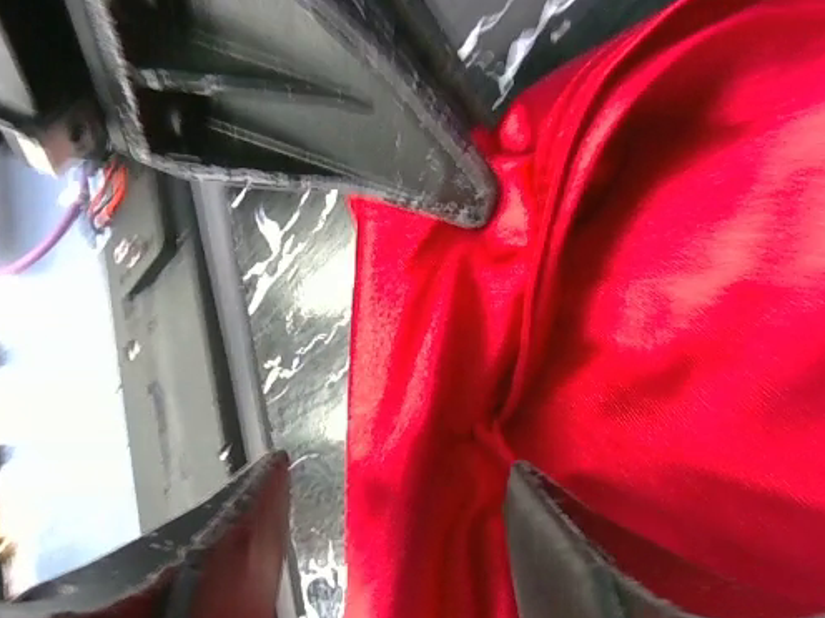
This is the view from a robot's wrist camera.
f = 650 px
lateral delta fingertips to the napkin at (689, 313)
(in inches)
2.4 in right
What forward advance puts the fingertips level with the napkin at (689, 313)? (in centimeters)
~1.3 cm
